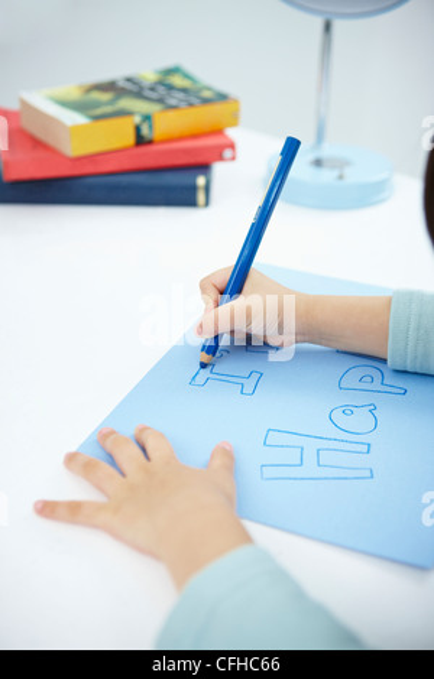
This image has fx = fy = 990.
- 3D dist the yellow book at 125,113 to the blue colored pencil at 255,239: 9.2 in
- the blue colored pencil at 255,239 or the yellow book at 125,113 in front: the blue colored pencil
- more remote of the surface at 330,515 and the surface at 185,396: the surface at 185,396
